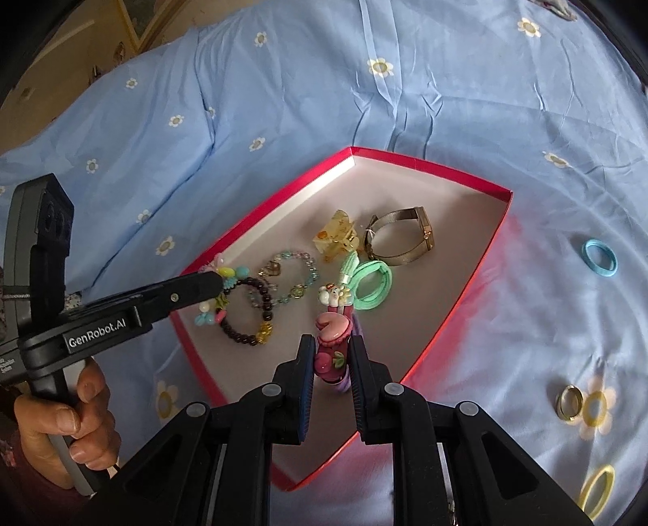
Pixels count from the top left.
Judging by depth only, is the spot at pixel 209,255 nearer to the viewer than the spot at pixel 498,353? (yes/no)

No.

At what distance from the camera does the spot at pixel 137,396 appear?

I'd estimate 0.191 m.

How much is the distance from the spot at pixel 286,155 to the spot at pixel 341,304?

Just about 0.386 m.

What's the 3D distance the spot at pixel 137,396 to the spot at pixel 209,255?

Somewhere around 0.183 m.

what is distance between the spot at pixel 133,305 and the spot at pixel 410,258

Just about 0.183 m.

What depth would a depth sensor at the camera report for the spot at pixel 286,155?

0.424 m from the camera.

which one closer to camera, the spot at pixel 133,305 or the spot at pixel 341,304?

I'd say the spot at pixel 133,305.

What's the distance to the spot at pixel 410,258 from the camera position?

0.184 m.

